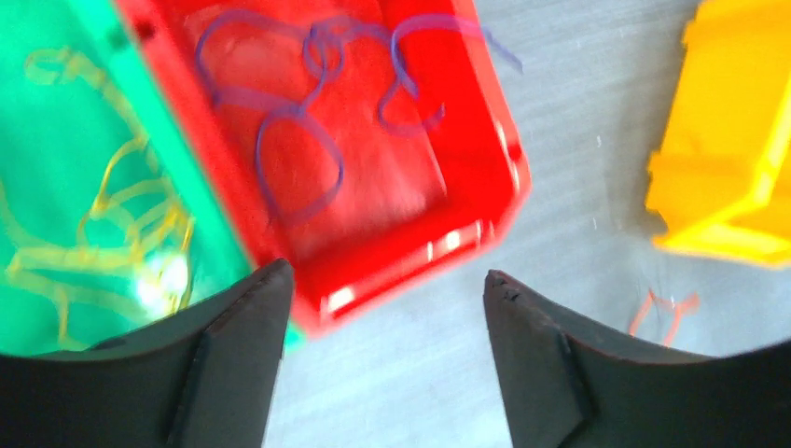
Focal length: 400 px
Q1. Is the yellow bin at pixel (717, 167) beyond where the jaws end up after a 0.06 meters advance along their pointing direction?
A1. yes

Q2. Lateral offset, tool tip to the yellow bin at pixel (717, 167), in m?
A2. right: 0.197 meters

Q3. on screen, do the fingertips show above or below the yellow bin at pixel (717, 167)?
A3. below

